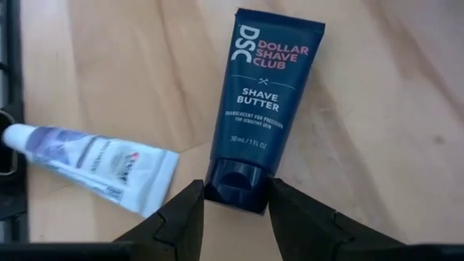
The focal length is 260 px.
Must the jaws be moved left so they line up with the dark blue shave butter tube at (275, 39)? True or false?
False
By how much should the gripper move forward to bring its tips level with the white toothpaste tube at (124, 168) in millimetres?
26 millimeters
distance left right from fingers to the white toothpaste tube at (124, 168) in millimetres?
55 millimeters left
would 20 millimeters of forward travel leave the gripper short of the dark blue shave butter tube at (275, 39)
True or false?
True
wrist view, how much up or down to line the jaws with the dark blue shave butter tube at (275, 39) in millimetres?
60 millimeters up
